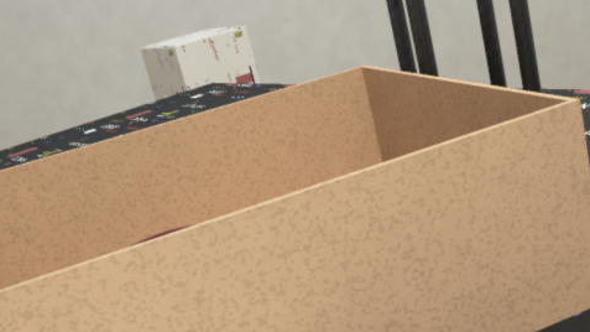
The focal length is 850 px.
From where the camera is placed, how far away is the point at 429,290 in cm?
43.5

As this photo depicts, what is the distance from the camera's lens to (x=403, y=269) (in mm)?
428

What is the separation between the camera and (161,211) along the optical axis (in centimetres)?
68.8

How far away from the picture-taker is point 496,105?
523 millimetres

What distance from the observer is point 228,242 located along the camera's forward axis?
0.40 meters

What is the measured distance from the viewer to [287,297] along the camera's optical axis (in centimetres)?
41.1

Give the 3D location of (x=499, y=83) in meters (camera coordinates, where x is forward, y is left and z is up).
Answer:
(0.781, -0.189, 0.077)

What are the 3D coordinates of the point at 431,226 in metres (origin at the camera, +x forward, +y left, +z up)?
(0.429, -0.069, -0.030)

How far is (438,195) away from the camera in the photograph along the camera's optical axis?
427mm

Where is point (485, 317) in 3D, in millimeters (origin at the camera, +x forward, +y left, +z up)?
(449, -103, -82)

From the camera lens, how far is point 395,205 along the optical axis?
0.42m

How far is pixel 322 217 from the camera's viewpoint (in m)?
0.41
